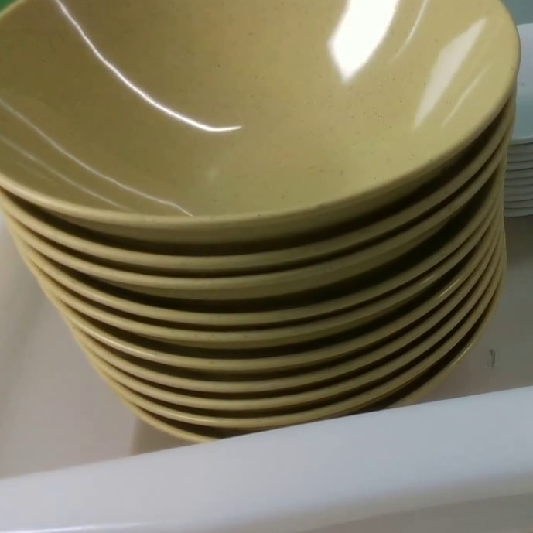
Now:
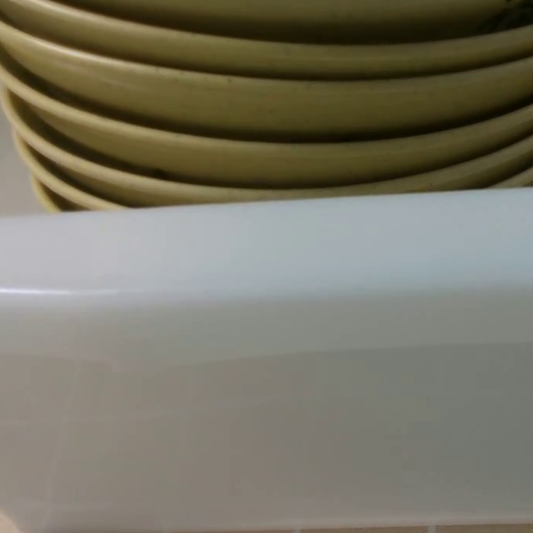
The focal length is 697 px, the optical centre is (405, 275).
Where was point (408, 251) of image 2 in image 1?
[372, 466]
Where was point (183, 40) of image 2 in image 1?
[205, 318]
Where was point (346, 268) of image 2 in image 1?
[337, 483]
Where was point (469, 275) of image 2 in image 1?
[410, 481]
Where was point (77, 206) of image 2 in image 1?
[131, 389]
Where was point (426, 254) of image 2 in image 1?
[383, 467]
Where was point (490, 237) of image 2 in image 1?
[420, 449]
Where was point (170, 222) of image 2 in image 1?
[222, 455]
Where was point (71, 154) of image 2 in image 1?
[125, 364]
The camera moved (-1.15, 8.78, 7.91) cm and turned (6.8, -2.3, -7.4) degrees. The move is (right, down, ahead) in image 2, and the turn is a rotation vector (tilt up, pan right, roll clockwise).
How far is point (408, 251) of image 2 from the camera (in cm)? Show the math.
Match in image 1: (372, 466)
Lens distortion: small
Corrected for the turn = (372, 466) rotated by (-6.8, 2.3, 7.4) degrees = (368, 553)
Disparity in y = 553 - 251 = 302 px
Pixels from centre = 553 - 275 = 278 px
Depth = (focal length * move down - pixels from centre * move ahead) / disparity = (697 * 8.78 - 278 * 7.91) / 302 = (6119.66 - 2198.98) / 302 = 3920.68 / 302 = 13.0 cm
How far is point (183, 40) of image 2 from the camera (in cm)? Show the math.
Match in image 1: (205, 318)
Lens distortion: small
Corrected for the turn = (205, 318) rotated by (-6.8, 2.3, 7.4) degrees = (223, 376)
Disparity in y = 376 - 40 = 336 px
Pixels from centre = 376 - 275 = 101 px
Depth = (focal length * move down - pixels from centre * move ahead) / disparity = (697 * 8.78 - 101 * 7.91) / 336 = (6119.66 - 798.91) / 336 = 5320.75 / 336 = 15.8 cm
